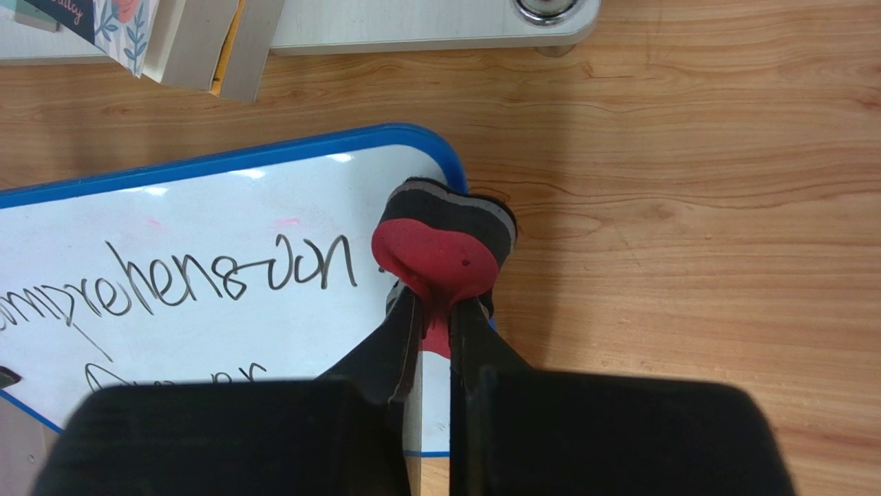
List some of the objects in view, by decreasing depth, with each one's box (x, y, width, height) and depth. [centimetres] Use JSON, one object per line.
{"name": "book", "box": [210, 0, 74, 101], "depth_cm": 19.8}
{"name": "book", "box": [143, 0, 96, 91], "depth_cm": 17.4}

